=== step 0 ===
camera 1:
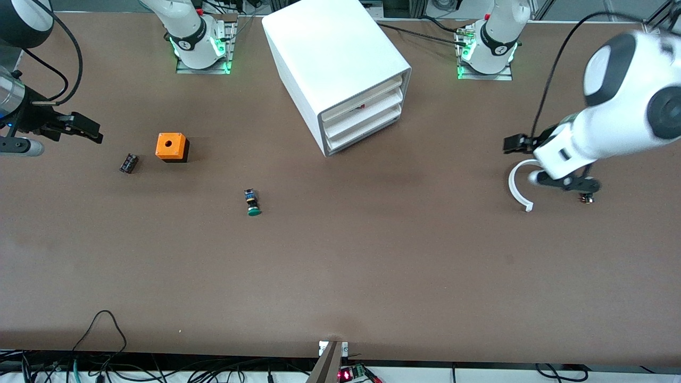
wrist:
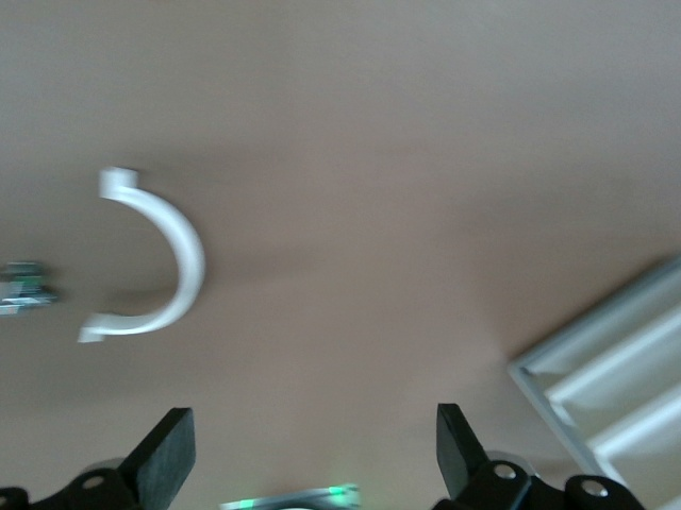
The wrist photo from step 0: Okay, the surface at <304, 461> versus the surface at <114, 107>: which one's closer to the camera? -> The surface at <114, 107>
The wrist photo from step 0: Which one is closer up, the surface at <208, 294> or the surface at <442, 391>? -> The surface at <208, 294>
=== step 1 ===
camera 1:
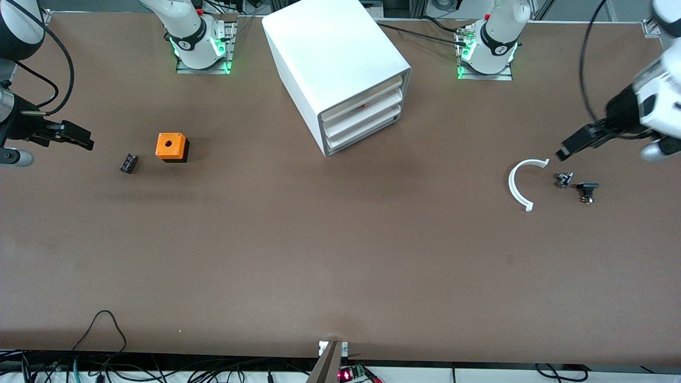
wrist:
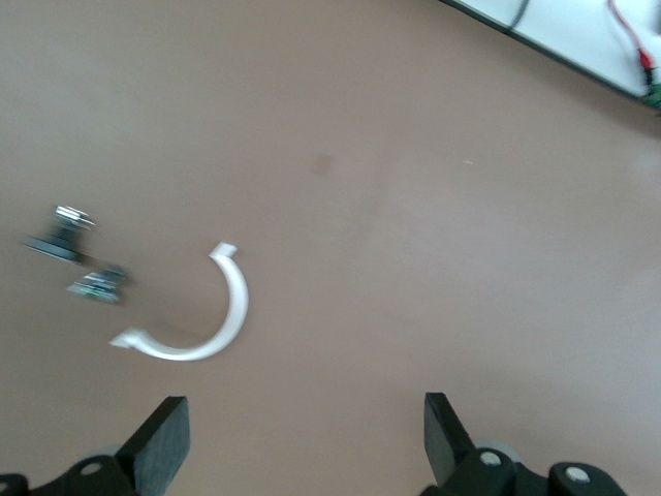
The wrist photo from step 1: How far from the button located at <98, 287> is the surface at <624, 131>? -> 31.3 in
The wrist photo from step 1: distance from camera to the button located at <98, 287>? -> 20.4 in
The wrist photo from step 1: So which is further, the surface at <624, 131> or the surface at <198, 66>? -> The surface at <624, 131>
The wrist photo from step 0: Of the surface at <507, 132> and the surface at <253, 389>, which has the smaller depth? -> The surface at <507, 132>
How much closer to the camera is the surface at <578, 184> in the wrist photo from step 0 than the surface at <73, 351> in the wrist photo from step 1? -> 3.2 in
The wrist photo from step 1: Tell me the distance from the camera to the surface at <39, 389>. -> 20.8 in
